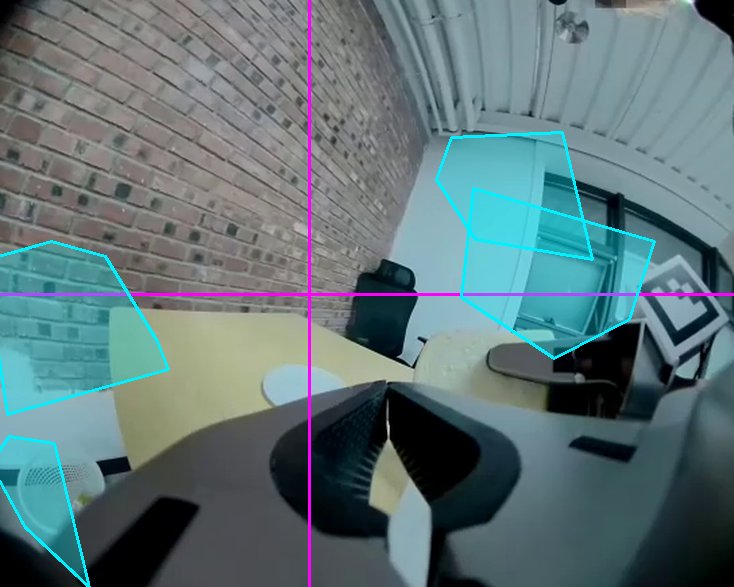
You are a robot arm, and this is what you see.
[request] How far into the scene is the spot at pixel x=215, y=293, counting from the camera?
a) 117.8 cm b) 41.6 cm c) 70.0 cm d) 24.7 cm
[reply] c
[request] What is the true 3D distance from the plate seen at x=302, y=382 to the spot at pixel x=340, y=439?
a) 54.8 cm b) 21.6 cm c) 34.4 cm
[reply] c
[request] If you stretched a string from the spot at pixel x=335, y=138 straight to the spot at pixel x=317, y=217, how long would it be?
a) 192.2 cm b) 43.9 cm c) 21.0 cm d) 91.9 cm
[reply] b
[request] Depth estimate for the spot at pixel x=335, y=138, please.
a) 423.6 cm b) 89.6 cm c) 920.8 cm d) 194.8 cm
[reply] b
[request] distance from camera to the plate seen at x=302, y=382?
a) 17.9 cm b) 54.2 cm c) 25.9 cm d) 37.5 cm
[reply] d
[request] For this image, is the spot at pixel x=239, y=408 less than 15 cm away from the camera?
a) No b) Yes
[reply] a
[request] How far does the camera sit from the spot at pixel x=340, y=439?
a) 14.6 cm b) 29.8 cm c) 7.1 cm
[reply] c
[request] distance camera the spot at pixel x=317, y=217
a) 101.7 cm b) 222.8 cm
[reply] a
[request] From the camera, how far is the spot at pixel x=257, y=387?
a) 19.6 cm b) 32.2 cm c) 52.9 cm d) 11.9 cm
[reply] b
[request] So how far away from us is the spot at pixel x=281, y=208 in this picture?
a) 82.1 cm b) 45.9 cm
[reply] a
